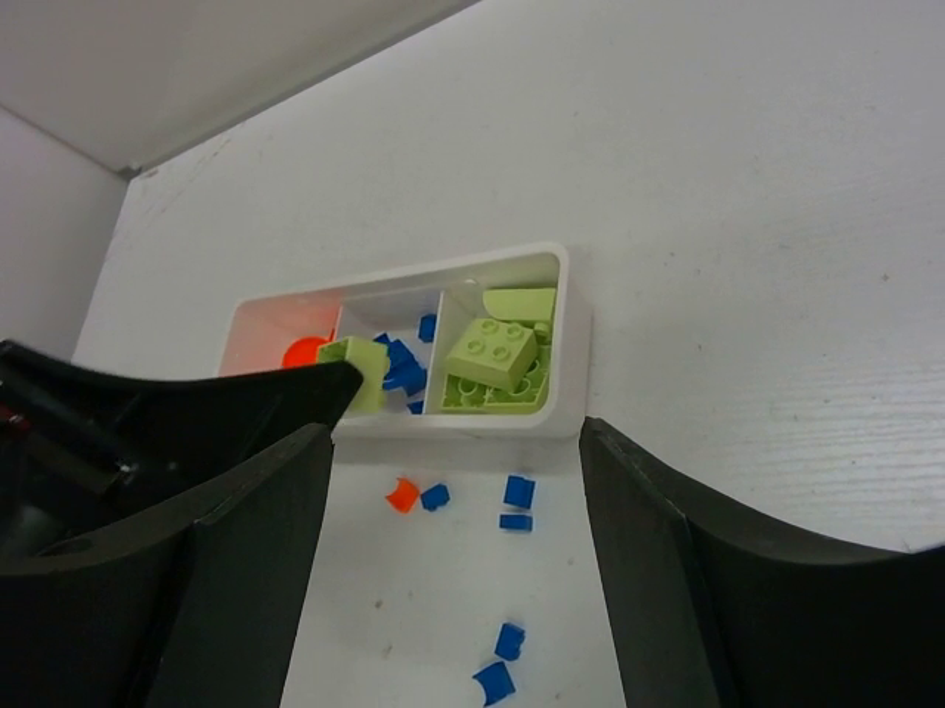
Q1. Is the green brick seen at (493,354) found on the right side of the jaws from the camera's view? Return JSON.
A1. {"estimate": true}

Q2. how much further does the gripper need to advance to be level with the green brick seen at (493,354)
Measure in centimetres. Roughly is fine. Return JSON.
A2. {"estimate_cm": 12}

